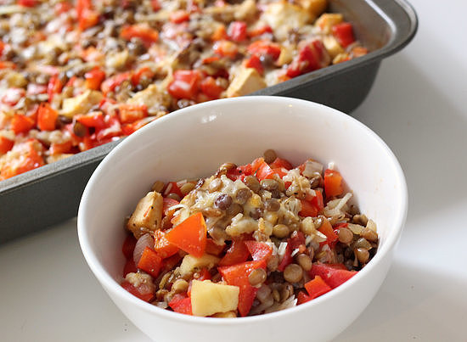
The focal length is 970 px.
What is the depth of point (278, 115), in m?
0.407
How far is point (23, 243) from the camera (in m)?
0.447
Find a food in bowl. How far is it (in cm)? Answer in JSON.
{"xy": [245, 238], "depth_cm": 36.5}
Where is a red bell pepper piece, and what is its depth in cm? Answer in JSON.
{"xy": [242, 283], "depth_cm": 35.2}
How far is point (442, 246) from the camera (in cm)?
42.0
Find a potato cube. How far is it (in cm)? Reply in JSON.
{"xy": [213, 298], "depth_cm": 34.6}
